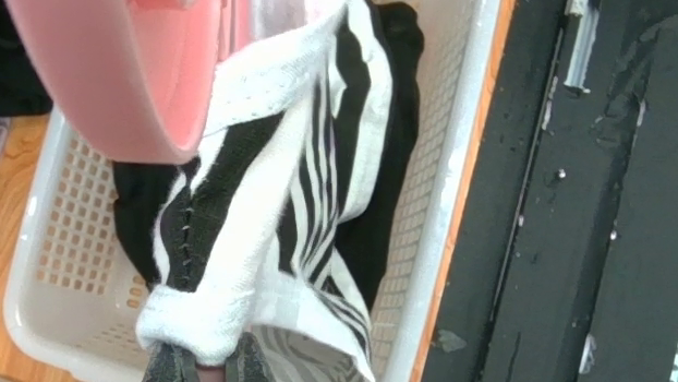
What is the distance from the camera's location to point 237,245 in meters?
0.127

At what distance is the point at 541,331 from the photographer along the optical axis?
516mm

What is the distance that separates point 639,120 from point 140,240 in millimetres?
364

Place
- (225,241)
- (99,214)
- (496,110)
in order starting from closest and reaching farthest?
1. (225,241)
2. (99,214)
3. (496,110)

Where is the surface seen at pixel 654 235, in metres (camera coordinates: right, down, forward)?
(0.212, 0.032, 0.523)

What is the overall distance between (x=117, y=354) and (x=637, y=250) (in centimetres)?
36.1

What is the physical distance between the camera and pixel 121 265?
530mm

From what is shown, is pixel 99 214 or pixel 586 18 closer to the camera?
pixel 99 214

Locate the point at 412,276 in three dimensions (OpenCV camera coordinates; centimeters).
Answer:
(4.2, 5.2, 43.4)

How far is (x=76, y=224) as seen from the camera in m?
0.488

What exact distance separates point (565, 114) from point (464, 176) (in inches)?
3.21

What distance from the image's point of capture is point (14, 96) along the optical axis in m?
0.541

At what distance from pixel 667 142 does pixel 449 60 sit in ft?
0.551

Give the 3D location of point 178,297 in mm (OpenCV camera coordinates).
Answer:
(-28, 19, 121)

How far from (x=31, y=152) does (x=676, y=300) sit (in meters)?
0.499

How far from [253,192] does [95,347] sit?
1.168 feet

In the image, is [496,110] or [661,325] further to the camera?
[496,110]

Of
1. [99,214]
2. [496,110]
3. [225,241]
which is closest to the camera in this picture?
[225,241]

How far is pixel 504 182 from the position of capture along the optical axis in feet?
1.810

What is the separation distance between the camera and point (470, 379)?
52.3cm

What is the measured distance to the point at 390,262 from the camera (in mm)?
491

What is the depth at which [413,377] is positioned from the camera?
51.6 cm

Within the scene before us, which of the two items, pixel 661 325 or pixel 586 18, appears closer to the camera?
pixel 661 325
